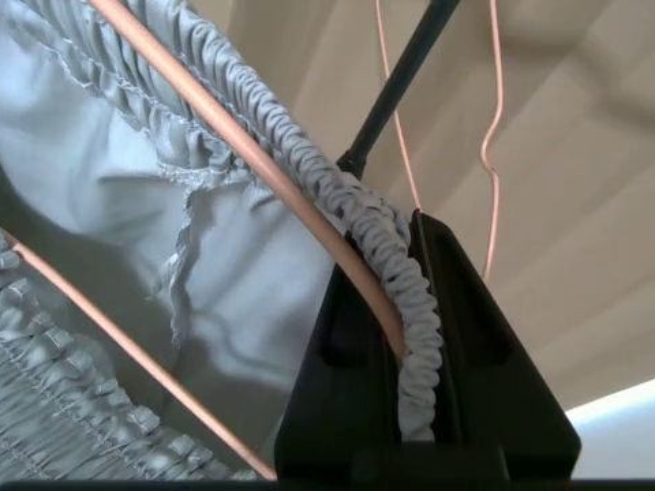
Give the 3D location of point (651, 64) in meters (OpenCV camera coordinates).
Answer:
(0.402, -0.225, 0.510)

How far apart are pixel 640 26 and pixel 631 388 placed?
74.2 centimetres

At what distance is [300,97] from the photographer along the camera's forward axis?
0.662 m

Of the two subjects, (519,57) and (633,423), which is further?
(633,423)

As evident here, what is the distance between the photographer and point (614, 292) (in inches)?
29.04

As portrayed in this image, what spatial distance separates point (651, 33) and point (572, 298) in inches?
18.40

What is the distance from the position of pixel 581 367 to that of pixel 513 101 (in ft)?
2.053

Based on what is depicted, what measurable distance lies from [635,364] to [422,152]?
0.626m

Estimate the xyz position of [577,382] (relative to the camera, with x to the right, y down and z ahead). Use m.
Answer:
(0.561, 0.308, 0.939)

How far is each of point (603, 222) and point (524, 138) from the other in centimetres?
20.0

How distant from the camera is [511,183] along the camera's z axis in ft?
2.257

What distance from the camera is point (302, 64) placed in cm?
61.6

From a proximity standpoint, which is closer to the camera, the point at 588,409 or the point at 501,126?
the point at 501,126

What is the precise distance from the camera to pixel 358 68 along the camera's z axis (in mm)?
596

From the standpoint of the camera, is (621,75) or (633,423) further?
(633,423)

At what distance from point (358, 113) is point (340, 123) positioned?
0.035m

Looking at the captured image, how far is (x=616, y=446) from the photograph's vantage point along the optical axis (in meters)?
0.886

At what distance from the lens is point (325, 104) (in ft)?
2.139

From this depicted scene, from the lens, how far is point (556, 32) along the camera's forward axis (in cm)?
50.9

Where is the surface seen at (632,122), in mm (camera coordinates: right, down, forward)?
(412, -167, 559)

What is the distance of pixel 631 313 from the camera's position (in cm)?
75.2
